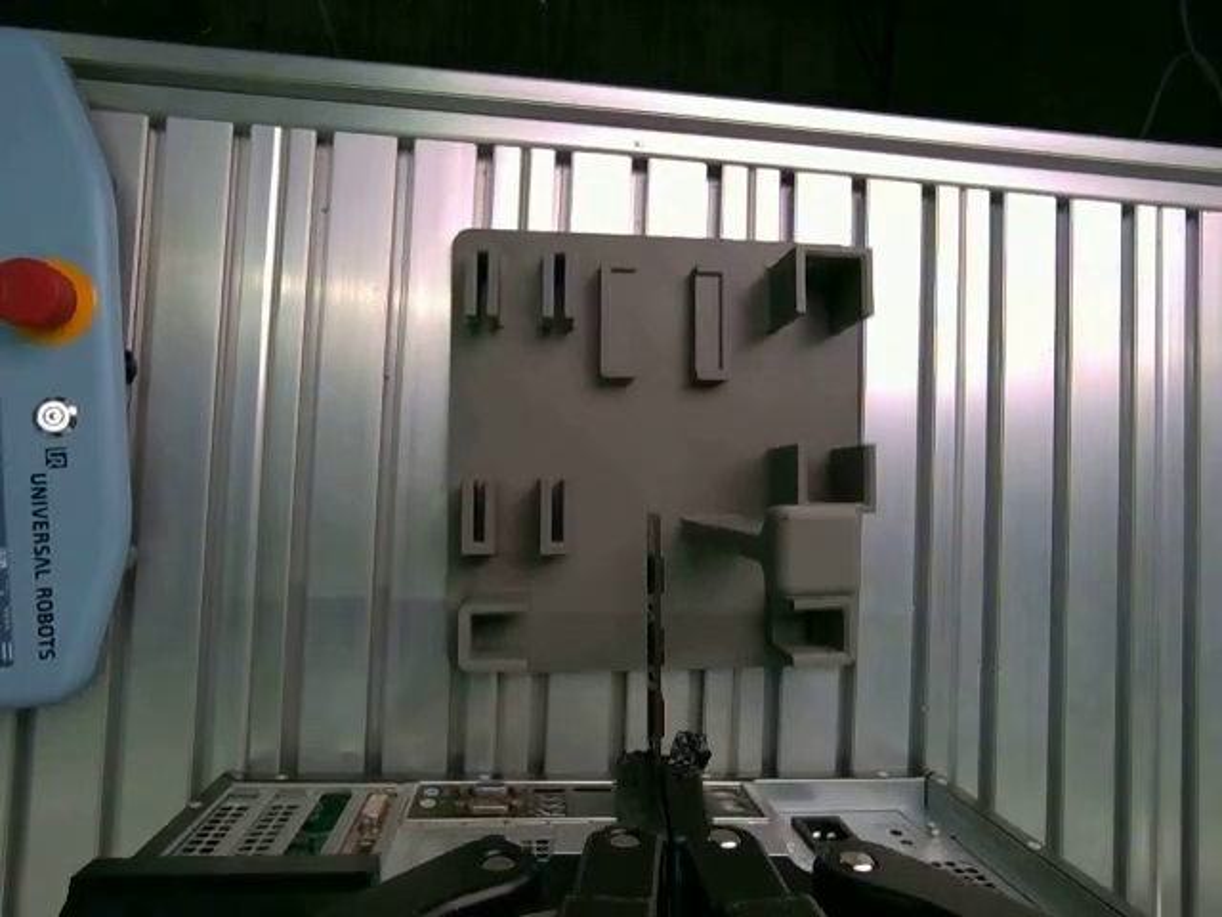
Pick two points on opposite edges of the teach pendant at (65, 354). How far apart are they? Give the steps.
Actual size ≈ 27.4 cm
Edge pixels: (65, 67), (65, 698)
Size in pixels = 698 - 67 = 631 px
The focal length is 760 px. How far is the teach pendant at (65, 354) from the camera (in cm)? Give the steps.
Distance from the camera = focal length × actual size / size in pixels = 760 × 27.4 / 631 = 33.0 cm
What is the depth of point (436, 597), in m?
0.369
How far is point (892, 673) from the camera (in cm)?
39.2
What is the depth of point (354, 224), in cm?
37.0
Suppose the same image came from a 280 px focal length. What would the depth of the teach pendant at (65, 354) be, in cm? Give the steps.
Distance from the camera = focal length × actual size / size in pixels = 280 × 27.4 / 631 = 12.2 cm
